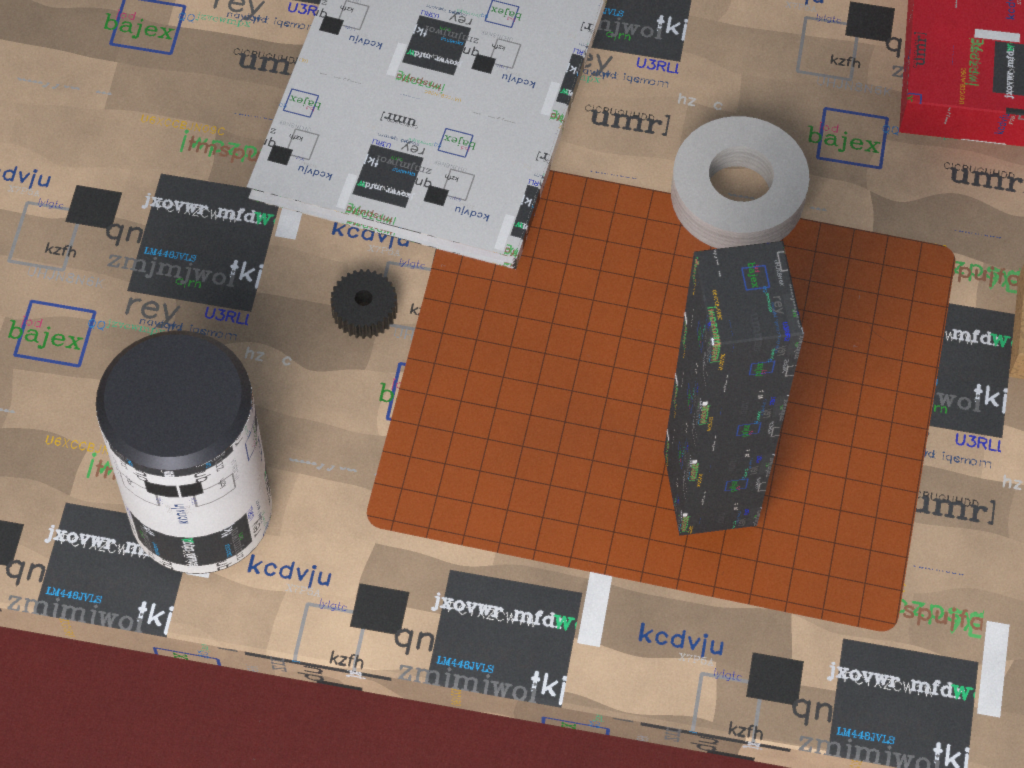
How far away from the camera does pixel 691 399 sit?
107.0 centimetres

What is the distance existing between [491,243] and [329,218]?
8.3 centimetres

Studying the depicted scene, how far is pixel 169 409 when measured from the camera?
1055 millimetres

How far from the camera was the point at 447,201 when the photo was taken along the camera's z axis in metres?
1.230

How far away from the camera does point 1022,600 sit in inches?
45.34

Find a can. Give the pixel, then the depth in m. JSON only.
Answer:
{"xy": [186, 450], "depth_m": 1.047}

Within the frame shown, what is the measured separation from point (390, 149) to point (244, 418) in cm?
23.3

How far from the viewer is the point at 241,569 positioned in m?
1.155

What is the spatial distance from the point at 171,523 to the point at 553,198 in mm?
272

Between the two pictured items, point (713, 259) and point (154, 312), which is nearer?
point (713, 259)

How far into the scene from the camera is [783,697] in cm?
112.9

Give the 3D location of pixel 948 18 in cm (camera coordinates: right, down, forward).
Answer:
(21.9, -18.4, 126.1)

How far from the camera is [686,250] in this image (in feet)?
4.042

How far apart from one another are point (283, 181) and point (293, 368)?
0.322 ft

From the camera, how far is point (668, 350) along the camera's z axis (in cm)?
120.7

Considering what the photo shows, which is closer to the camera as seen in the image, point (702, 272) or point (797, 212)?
point (702, 272)

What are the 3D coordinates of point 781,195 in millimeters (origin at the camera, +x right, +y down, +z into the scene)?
(132, -92, 1225)

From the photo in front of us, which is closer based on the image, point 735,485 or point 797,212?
point 735,485
